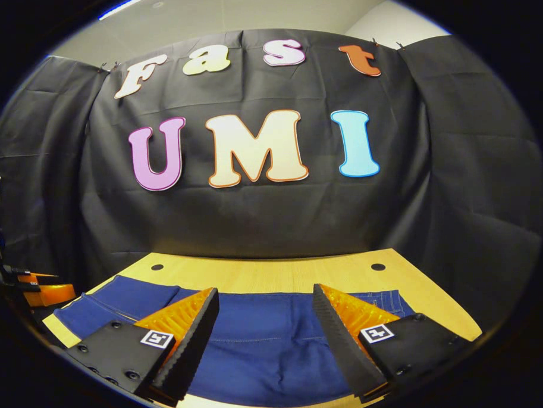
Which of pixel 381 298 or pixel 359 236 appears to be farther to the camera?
pixel 359 236

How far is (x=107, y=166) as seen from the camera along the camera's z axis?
0.572m

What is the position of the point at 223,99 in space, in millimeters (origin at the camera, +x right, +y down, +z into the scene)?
(-171, -434, 581)

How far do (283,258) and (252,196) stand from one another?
0.281 metres

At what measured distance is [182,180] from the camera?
0.616m

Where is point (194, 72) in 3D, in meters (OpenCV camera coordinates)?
(-0.312, -0.626, 0.562)

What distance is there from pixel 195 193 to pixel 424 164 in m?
0.944

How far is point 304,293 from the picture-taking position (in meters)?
0.441

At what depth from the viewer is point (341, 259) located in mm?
621

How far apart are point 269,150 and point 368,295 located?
1.865ft

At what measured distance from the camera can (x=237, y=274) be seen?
547 mm

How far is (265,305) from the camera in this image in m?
0.400

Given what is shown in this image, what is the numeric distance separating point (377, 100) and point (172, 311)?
895 mm

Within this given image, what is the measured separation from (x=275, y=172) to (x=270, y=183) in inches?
1.69

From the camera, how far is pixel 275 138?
0.591 meters

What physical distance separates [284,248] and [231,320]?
372 mm

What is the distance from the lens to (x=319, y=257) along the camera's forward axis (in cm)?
67.8

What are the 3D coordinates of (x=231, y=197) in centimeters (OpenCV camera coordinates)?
(-13.6, -2.5, 63.0)

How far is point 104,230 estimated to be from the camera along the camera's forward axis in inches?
23.67

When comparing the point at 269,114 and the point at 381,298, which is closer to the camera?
the point at 381,298
